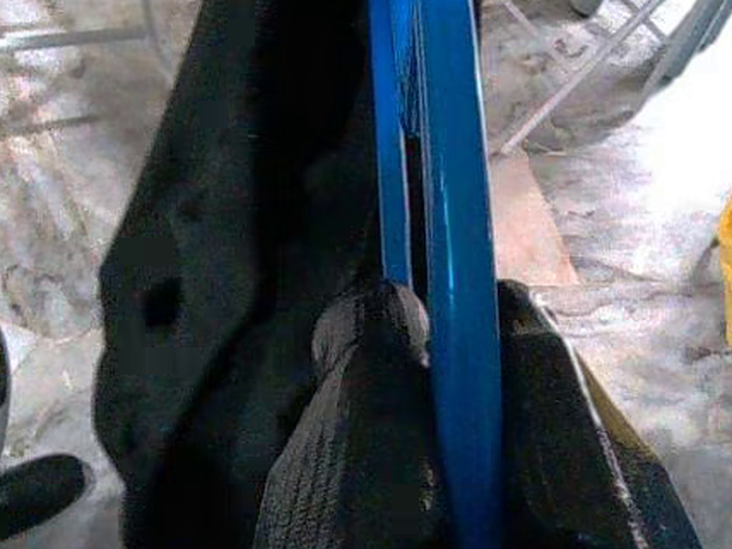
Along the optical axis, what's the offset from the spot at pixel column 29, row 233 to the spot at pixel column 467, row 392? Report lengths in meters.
-0.879
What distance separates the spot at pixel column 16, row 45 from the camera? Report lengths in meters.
1.104
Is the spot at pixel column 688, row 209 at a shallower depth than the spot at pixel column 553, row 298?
No.
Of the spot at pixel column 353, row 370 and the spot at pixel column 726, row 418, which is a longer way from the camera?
spot at pixel column 726, row 418
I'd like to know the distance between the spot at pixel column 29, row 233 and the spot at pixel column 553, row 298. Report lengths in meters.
0.767
